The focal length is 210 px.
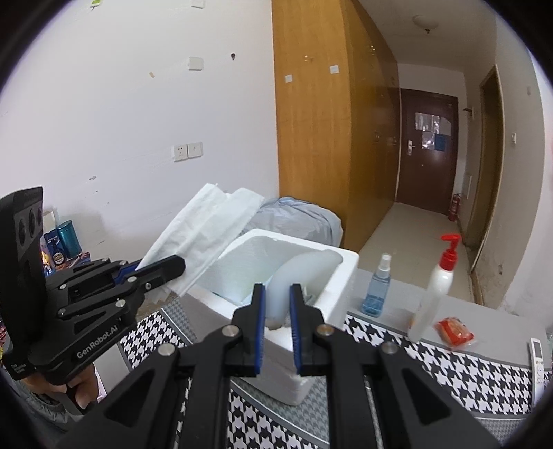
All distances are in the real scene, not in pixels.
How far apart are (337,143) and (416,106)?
2671mm

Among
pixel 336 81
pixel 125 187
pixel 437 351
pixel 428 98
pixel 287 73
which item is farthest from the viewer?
pixel 428 98

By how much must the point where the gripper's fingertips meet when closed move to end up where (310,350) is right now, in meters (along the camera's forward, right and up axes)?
(-0.058, 0.012, -0.008)

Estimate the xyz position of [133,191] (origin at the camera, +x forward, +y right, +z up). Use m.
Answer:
(0.834, -0.688, 0.211)

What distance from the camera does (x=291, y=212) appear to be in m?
1.471

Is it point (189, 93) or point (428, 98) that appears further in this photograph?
point (428, 98)

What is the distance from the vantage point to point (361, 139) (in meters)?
1.310

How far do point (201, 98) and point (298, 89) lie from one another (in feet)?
2.230

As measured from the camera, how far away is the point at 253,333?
3.07 inches

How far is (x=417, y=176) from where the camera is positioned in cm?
289.2

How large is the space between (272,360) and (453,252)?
28.2cm

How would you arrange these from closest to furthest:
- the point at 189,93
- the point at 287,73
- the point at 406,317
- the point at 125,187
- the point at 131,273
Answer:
the point at 131,273 → the point at 406,317 → the point at 125,187 → the point at 189,93 → the point at 287,73

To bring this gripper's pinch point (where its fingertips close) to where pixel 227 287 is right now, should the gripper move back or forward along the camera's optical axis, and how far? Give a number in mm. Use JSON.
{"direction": "forward", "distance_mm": 170}

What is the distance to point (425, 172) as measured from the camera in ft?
9.095

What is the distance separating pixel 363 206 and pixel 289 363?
5.639 ft

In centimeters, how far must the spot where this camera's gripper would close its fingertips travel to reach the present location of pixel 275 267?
21.6

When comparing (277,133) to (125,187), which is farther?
(277,133)

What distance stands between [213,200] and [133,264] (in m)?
0.089

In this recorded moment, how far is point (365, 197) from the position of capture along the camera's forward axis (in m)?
1.667

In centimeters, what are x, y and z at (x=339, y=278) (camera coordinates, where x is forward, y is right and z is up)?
(22.6, 7.0, -4.9)

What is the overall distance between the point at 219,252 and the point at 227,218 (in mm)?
30

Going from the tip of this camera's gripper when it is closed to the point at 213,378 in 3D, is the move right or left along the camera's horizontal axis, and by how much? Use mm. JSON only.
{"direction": "left", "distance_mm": 21}

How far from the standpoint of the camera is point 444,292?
0.232 metres

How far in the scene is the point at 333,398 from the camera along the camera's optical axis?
4.6cm

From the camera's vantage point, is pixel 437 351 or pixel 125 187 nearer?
pixel 437 351

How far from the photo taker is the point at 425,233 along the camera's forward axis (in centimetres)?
220.8

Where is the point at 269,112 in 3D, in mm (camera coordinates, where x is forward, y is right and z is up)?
(1362, -51, 896)
